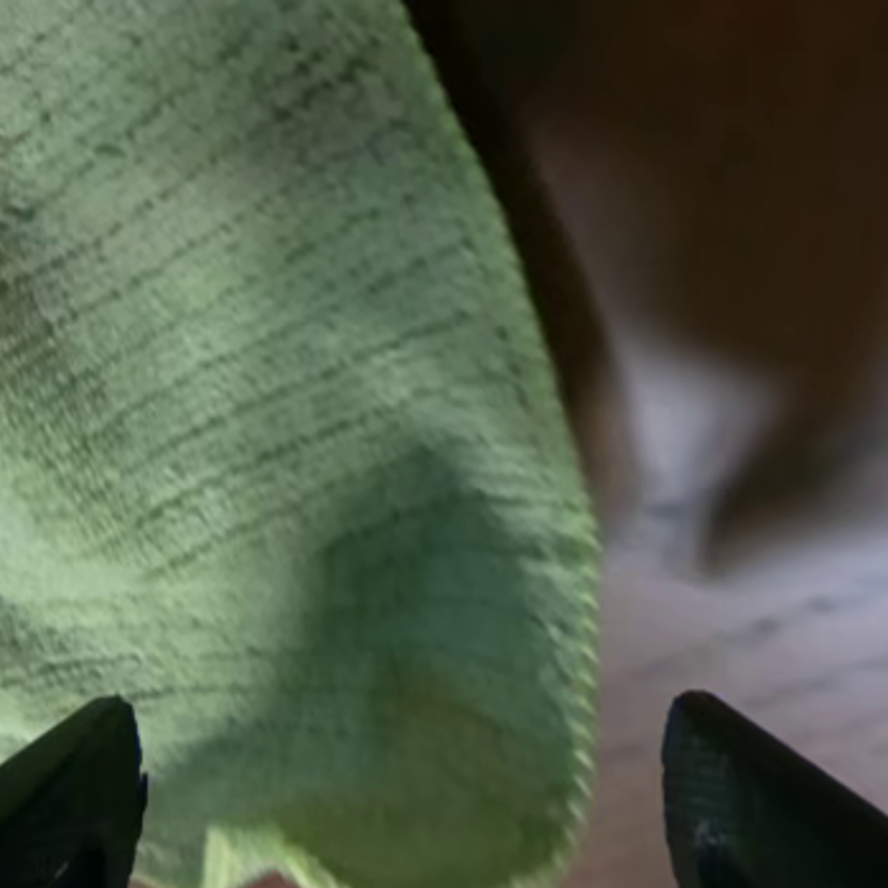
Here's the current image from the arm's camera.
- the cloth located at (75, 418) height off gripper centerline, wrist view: 2.5 cm up.
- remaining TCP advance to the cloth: 4.3 cm.
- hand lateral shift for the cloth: 4.8 cm to the left.
